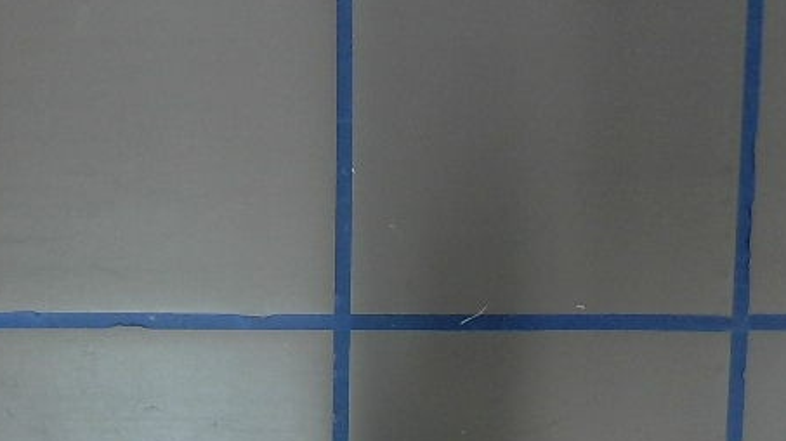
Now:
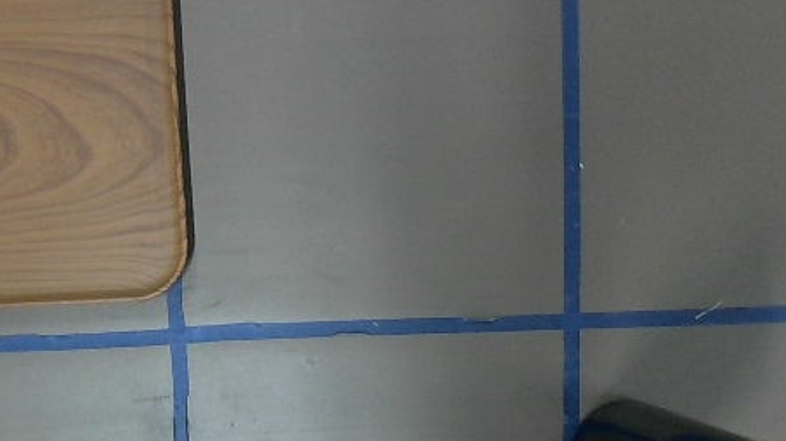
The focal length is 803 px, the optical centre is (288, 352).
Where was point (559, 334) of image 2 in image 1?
[329, 334]
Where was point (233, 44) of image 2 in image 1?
[19, 37]
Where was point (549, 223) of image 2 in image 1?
[321, 225]
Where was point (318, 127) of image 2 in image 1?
[100, 122]
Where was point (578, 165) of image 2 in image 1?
[350, 171]
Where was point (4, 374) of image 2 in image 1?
out of view
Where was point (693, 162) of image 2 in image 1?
[460, 172]
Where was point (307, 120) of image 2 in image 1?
[90, 115]
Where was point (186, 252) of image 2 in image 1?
out of view
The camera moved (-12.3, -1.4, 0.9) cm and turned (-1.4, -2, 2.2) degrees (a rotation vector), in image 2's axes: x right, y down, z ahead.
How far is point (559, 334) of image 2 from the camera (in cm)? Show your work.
In image 1: (329, 334)
Lens distortion: small
With the camera's turn undone = (329, 334) rotated by (1.4, 2, -2.2) degrees = (356, 312)
Shift in x = 356 - 559 = -203 px
Pixels from centre = 356 - 288 = 68 px
Depth = (focal length * move right - pixels from centre * move ahead) / shift = (803 * (-12.3) - 68 * 0.9) / (-203) = (-9876.9 - 61.2) / (-203) = -9938.1 / (-203) = 49.0 cm
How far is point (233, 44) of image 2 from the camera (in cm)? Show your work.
In image 1: (19, 37)
Lens distortion: small
With the camera's turn undone = (19, 37) rotated by (1.4, 2, -2.2) degrees = (35, 28)
Shift in x = 35 - 233 = -198 px
Pixels from centre = 35 - 288 = -253 px
Depth = (focal length * move right - pixels from centre * move ahead) / shift = (803 * (-12.3) - (-253) * 0.9) / (-198) = (-9876.9 - (-227.7)) / (-198) = -9649.2 / (-198) = 48.7 cm
